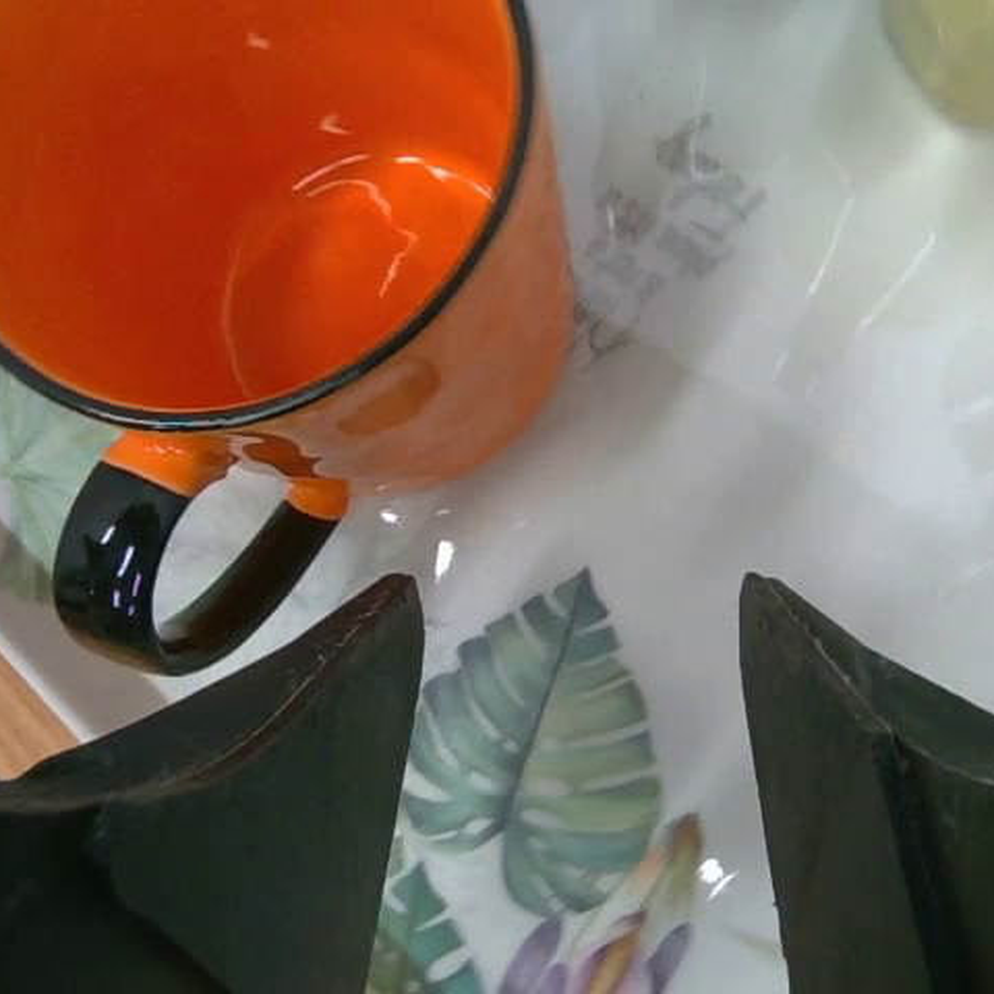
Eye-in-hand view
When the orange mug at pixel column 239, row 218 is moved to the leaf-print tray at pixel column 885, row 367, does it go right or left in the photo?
right
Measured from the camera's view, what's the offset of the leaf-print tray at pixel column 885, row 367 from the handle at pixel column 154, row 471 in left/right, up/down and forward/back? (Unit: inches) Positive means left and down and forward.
-5.0, -1.0, +2.8
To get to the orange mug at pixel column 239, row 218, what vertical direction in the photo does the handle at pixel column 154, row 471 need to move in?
up
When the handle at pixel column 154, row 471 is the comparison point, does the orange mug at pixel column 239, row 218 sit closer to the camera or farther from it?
farther
